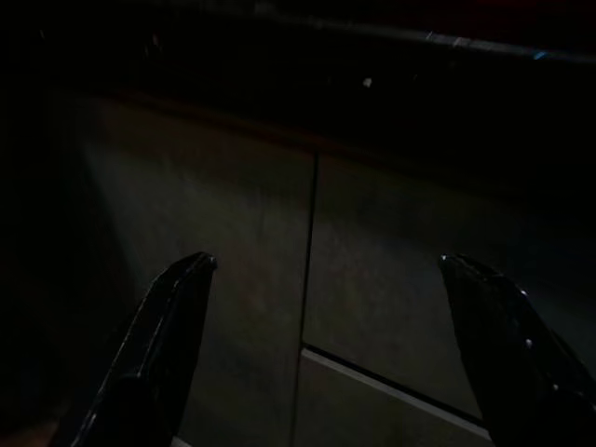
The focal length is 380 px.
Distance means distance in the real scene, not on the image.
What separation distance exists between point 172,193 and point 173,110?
0.072m

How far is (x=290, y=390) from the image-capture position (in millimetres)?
384

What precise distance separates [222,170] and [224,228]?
51mm

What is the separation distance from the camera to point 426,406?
0.299 m

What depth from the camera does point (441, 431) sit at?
12.06 inches

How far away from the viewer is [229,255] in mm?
304

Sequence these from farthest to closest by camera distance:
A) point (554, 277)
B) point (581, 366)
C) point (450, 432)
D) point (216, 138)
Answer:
point (450, 432) > point (216, 138) > point (554, 277) > point (581, 366)

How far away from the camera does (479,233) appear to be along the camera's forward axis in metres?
0.197

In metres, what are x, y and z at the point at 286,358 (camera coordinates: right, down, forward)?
(-0.015, 0.128, 0.353)

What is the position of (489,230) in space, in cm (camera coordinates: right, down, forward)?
(9.6, 0.4, 19.3)

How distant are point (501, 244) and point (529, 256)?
1.4 cm

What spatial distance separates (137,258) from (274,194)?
199 millimetres

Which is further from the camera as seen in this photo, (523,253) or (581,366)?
(523,253)

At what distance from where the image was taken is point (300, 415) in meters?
0.405

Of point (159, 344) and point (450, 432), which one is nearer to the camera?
point (159, 344)

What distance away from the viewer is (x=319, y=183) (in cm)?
22.6

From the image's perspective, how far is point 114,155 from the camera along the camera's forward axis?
0.978ft

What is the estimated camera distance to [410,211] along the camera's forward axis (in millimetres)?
207

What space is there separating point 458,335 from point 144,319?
0.248 feet

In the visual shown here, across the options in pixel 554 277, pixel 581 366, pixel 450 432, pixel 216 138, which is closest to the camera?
pixel 581 366

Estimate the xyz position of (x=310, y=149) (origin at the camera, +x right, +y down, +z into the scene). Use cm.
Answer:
(0.5, -4.1, 21.4)

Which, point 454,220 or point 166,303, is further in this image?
point 454,220

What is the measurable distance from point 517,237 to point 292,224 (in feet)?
0.432
